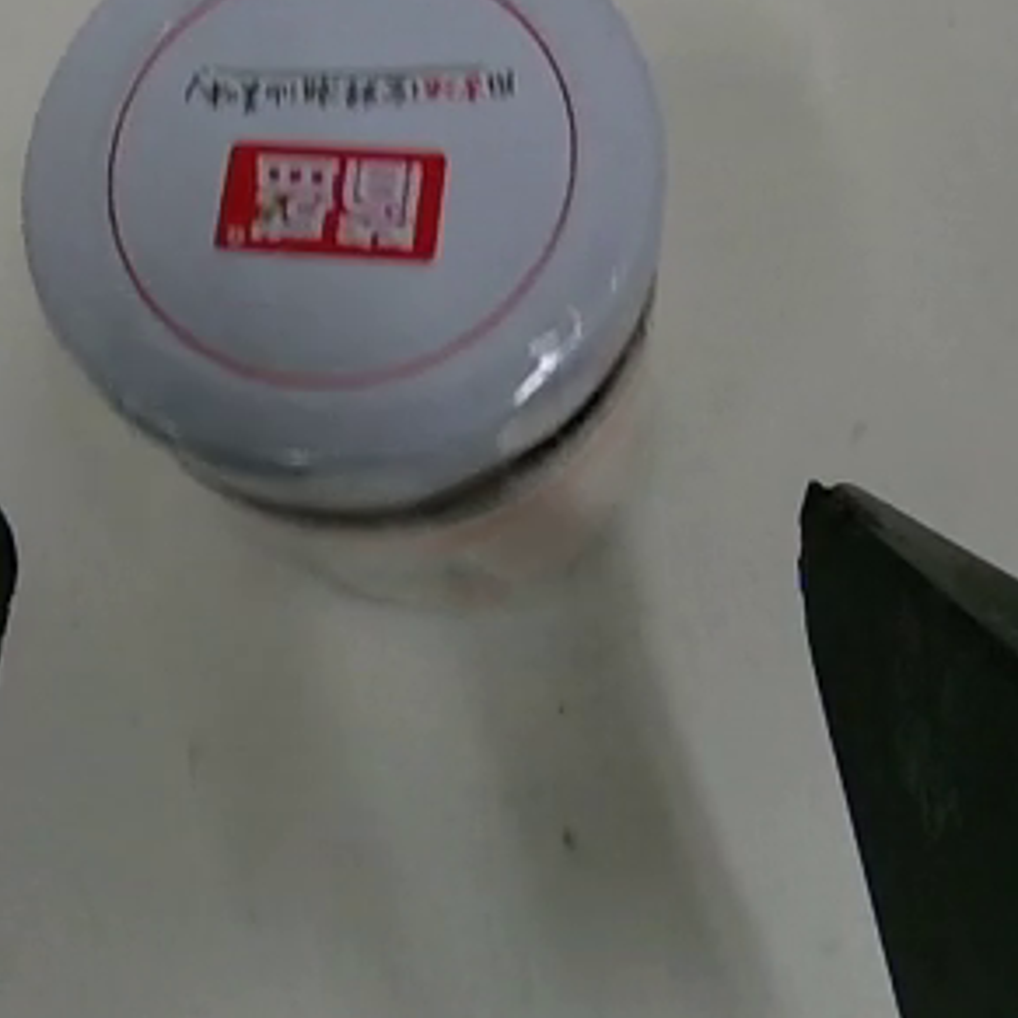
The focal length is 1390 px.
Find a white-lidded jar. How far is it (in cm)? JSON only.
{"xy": [348, 159], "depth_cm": 12.6}
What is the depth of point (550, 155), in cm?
12.4
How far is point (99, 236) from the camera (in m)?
0.128
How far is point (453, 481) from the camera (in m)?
0.125
